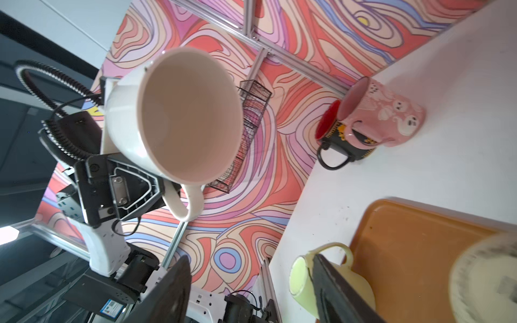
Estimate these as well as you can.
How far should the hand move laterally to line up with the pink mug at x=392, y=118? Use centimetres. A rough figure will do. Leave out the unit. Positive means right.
+25
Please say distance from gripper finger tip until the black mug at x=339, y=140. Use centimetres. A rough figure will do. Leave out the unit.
41
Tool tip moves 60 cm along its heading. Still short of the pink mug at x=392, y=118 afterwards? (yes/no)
no
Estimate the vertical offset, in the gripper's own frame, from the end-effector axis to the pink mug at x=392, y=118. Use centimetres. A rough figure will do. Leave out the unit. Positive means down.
-1
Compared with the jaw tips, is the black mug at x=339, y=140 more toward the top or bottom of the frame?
top
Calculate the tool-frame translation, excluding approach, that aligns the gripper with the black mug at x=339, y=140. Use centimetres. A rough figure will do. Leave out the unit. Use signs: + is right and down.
(+21, +6)
